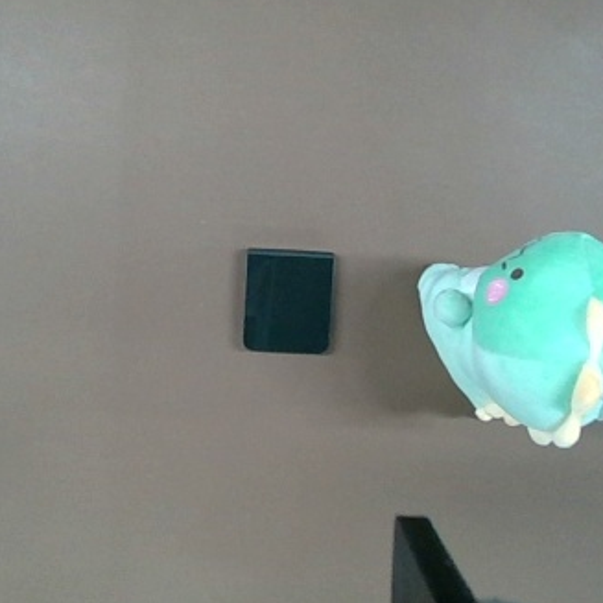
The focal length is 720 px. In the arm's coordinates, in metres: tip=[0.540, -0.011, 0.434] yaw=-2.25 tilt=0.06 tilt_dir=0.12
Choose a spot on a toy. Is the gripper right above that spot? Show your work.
Toy: at (541, 331)
Spot straight below the gripper: (242, 306)
Error right in the image: about 0.181 m
Error up in the image: about 0.006 m (measured parallel to the ground, though from here the point appears below the landing spot)
Image right, in the arm's axes = (cos(yaw), sin(yaw)) = (cos(-2.25), sin(-2.25)) = (-0.628, -0.778)
Image up, in the arm's axes = (-sin(yaw), cos(yaw)) = (0.778, -0.628)
Move = error right * image right + error up * image up = 0.181 * (-0.628, -0.778) + 0.006 * (0.778, -0.628) = (-0.109, -0.145) m
New position = tip + move = (0.540, -0.011) + (-0.109, -0.145) = (0.431, -0.156) m
Length of the move = sqrt((-0.109)^2 + (-0.145)^2) = 0.181 m
Lined up (within 0.02 m)? 0.181 >= 0.02, so no
